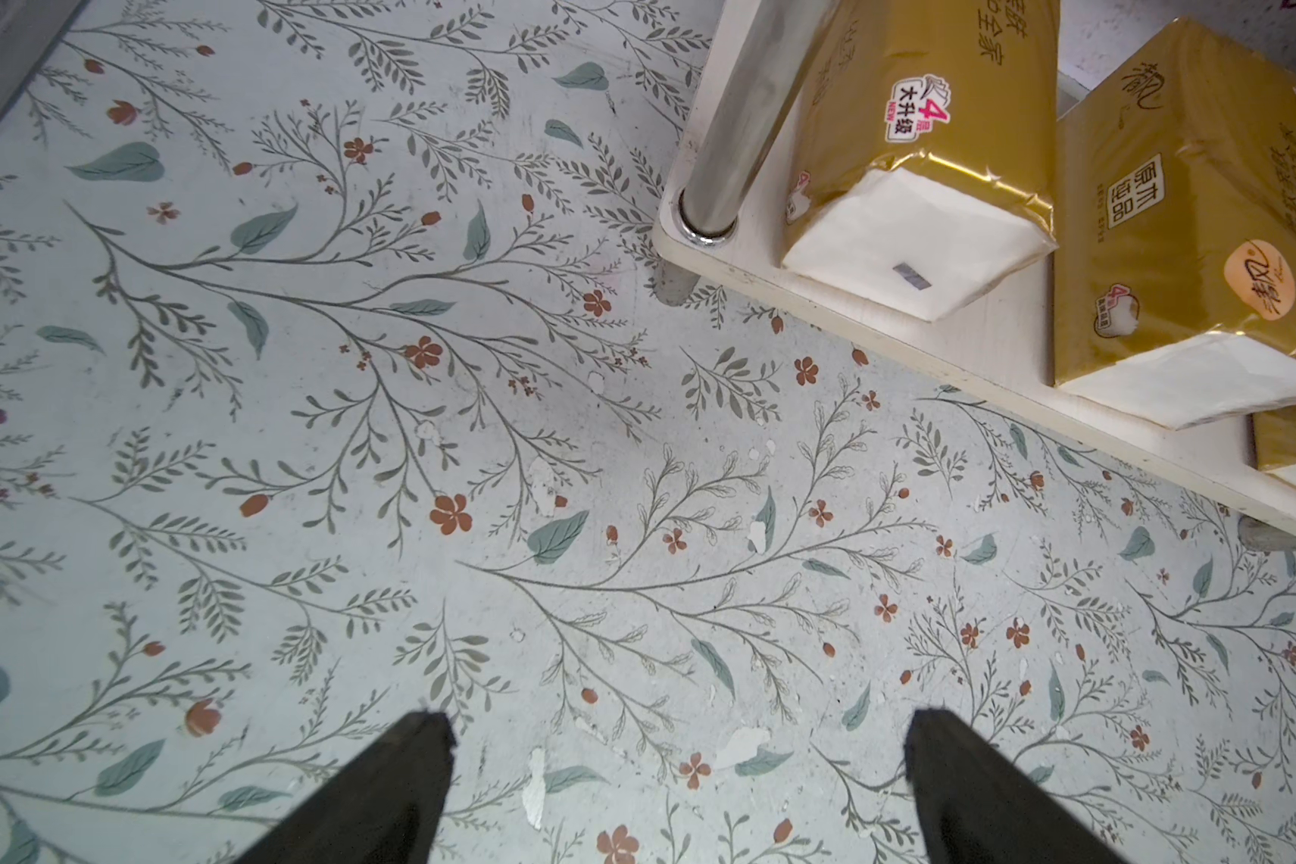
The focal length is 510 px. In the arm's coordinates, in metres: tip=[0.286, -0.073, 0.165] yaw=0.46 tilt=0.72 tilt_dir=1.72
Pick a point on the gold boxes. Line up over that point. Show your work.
Gold boxes: at (1195, 228)
Spot straight below the gripper: (606, 633)
Error right in the image ≈ 0.223 m
Error up in the image ≈ 0.157 m
Image right, in the arm's axes = (cos(yaw), sin(yaw)) = (cos(0.46), sin(0.46)) = (0.896, 0.444)
Image up, in the arm's axes = (-sin(yaw), cos(yaw)) = (-0.444, 0.896)
Move = error right × image right + error up × image up = 0.223 × (0.896, 0.444) + 0.157 × (-0.444, 0.896) = (0.130, 0.240) m
New position = tip + move = (0.286, -0.073) + (0.130, 0.240) = (0.416, 0.167) m
Distance to move = √(0.130² + 0.240²) = 0.273 m
Lined up before moving (within 0.02 m)? 0.273 ≥ 0.02, so no
